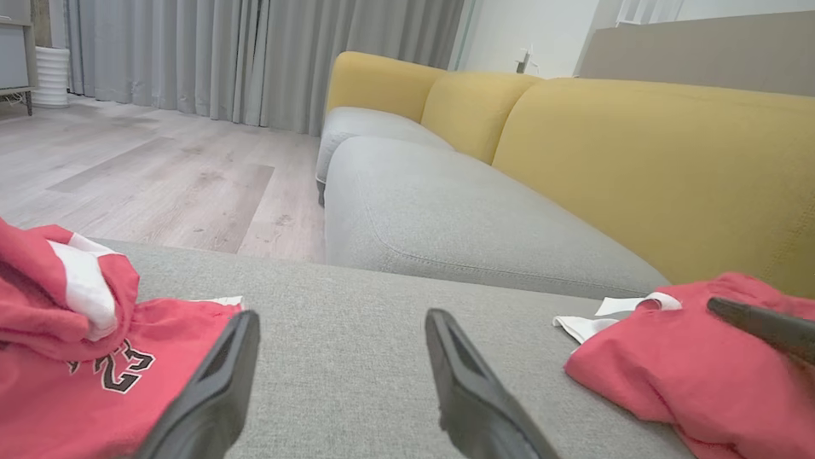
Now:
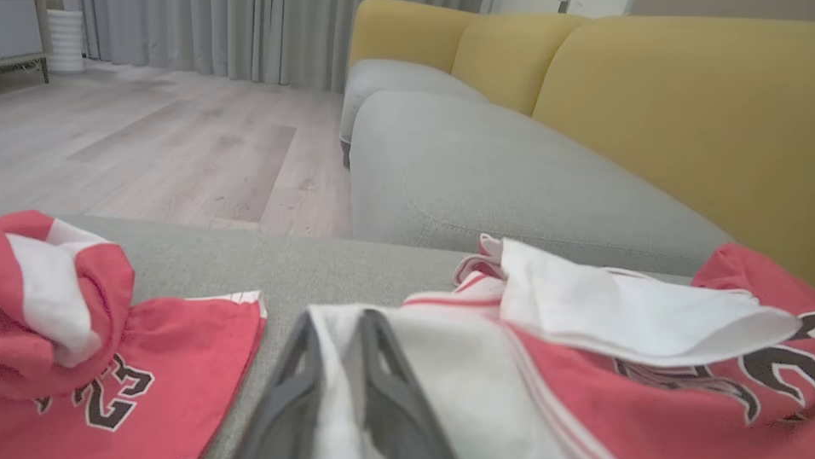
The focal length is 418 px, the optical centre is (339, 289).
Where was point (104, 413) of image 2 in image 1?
[115, 381]
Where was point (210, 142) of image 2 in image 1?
[190, 177]
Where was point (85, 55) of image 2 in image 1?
[70, 90]
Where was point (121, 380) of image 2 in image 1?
[128, 358]
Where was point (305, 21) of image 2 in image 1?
[285, 69]
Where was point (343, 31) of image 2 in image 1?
[321, 80]
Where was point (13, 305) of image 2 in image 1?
[58, 288]
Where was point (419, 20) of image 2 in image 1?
[391, 74]
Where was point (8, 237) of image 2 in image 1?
[48, 241]
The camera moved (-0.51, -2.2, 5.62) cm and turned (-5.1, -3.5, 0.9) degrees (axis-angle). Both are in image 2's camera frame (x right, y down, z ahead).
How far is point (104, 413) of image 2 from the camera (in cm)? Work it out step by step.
Same point in image 1: (115, 381)
Lens distortion: small
Without the rotation = (115, 381) rotated by (5.1, 3.5, -0.9) degrees = (151, 344)
Shift in y = 344 - 413 = -69 px
Pixels from centre = 344 - 289 = 55 px
Depth = (focal length · move down - pixels from centre · move ahead) / shift = (418 · (-2.2) - 55 · 5.62) / (-69) = (-919.6 - 309.1) / (-69) = -1228.7 / (-69) = 17.8 cm
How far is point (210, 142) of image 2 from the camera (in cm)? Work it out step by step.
Same point in image 1: (190, 177)
Lens distortion: small
Without the rotation = (190, 177) rotated by (5.1, 3.5, -0.9) degrees = (212, 141)
Shift in x = 212 - 210 = 2 px, too small to triangulate
Estimated depth ≈ 177.6 cm
